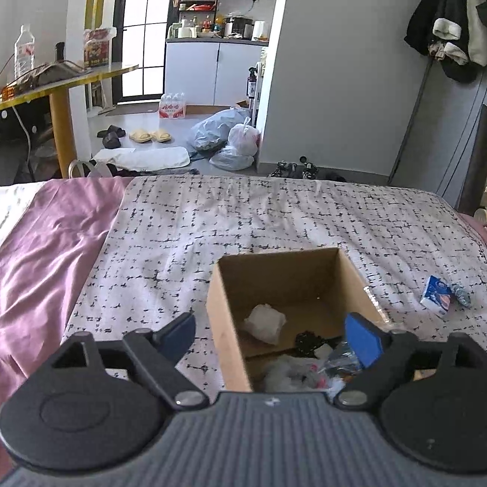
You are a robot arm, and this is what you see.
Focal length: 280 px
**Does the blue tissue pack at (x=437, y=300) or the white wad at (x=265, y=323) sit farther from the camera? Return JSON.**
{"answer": "blue tissue pack"}

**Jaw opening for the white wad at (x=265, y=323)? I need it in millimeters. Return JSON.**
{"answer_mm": 42}

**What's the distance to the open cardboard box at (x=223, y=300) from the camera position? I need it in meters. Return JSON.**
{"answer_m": 0.252}

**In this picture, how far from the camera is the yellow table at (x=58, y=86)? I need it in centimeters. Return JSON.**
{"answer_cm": 43.8}

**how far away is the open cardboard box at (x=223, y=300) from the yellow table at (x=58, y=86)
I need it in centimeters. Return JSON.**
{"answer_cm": 67.6}

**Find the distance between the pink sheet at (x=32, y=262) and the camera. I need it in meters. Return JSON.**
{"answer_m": 0.360}

